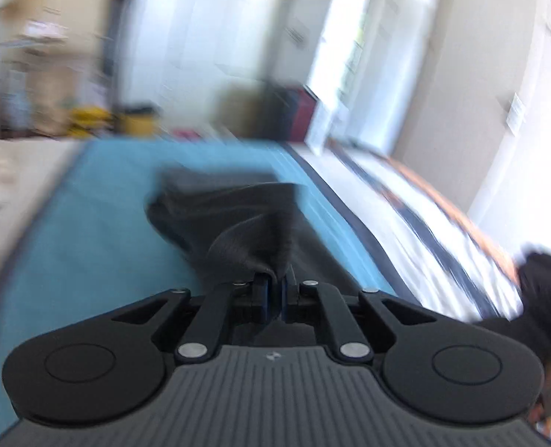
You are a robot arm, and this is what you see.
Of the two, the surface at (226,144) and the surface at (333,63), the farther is the surface at (333,63).
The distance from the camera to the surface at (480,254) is 48.0 centimetres.
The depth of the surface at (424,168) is 180.0 centimetres.
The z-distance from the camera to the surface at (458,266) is 42.7 centimetres.
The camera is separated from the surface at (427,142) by 175.0 centimetres.
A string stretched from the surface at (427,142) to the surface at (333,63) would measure 92.5 centimetres.
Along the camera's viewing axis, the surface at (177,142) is 59.0 centimetres out.
